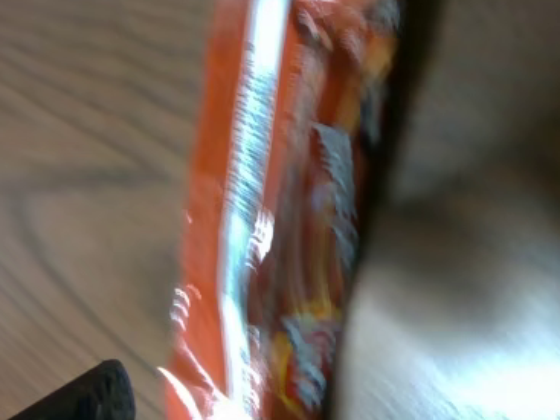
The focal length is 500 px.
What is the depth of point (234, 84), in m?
0.099
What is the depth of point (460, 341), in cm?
10.9
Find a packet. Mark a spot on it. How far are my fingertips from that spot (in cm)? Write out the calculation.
Where the fingertips would meet: at (354, 395), depth ≈ 9.5 cm
Packet: at (307, 17), depth ≈ 9.1 cm
Forward = object depth - fingertip depth = 9.1 - 9.5 = -0.4 cm
Right of the fingertips ≈ -0.9 cm
Down from the fingertips ≈ -7.1 cm
Distance = √(forward² + right² + down²) = √((-0.4)² + (-0.9)² + (-7.1)²) = 7.2 cm
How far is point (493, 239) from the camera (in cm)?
10.1
